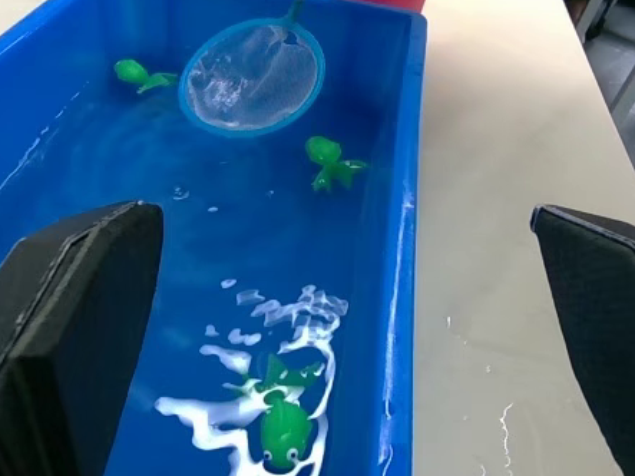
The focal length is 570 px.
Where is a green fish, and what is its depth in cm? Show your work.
Location: (323, 151)
Edge pixels: (307, 153), (350, 184)
Size in pixels = sqrt((350 - 307)**2 + (184 - 153)**2) = 53 px
Physical size ~ 3.0 cm
Distance = focal length * physical size / size in pixels = 570 * 3.0 / 53 = 32.3 cm
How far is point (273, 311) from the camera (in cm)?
23.7
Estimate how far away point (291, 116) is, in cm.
28.5
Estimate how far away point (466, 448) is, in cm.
21.2
